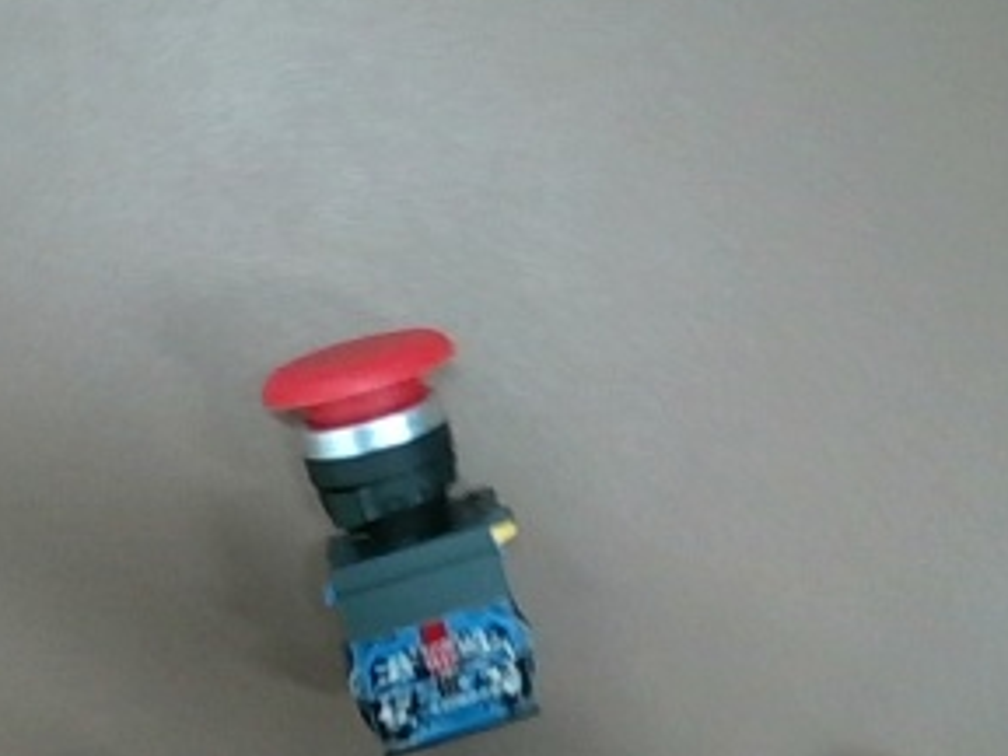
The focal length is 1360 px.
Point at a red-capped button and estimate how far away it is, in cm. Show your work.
Location: (355, 379)
Edge pixels: (268, 403), (448, 358)
Apparent size = √((448 − 268)² + (403 − 358)²) = 186 px
Real size ≈ 3.5 cm
Distance from the camera = focal length × real size / apparent size = 1360 × 3.5 / 186 = 25.6 cm
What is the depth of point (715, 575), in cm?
29.3
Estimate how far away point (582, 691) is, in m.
0.29
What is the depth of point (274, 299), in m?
0.28
